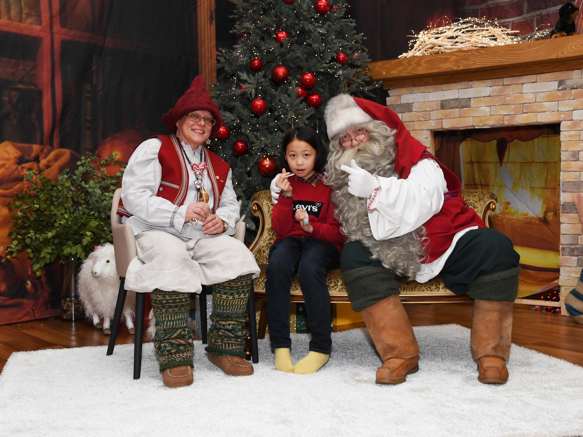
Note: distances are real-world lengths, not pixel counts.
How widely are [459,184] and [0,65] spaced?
283 cm

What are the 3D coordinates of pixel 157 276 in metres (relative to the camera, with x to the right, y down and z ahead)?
(-0.55, 0.24, 2.38)

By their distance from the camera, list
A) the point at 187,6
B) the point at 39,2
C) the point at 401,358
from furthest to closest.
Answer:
1. the point at 187,6
2. the point at 39,2
3. the point at 401,358

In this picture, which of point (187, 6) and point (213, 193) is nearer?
point (213, 193)

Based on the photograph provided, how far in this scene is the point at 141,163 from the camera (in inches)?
104

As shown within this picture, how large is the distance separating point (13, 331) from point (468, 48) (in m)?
3.58

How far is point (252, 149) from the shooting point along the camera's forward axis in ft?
12.7

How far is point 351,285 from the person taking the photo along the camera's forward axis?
249 centimetres

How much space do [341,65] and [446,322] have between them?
188 centimetres

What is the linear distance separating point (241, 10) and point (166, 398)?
9.41ft

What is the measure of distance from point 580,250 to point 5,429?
3.52 metres

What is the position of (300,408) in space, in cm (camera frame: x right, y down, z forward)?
(3, 68, 207)

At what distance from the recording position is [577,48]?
145 inches

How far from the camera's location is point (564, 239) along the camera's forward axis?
390 cm

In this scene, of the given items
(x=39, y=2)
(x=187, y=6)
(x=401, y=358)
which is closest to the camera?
(x=401, y=358)

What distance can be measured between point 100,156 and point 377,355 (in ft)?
7.85

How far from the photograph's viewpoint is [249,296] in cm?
266

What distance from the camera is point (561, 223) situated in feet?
12.8

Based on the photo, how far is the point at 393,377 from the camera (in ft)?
7.69

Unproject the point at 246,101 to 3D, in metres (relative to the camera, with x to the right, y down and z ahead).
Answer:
(-0.31, -0.80, 3.96)

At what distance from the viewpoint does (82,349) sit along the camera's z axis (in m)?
2.97

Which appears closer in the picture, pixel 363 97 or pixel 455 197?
pixel 455 197

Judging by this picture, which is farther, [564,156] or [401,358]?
[564,156]
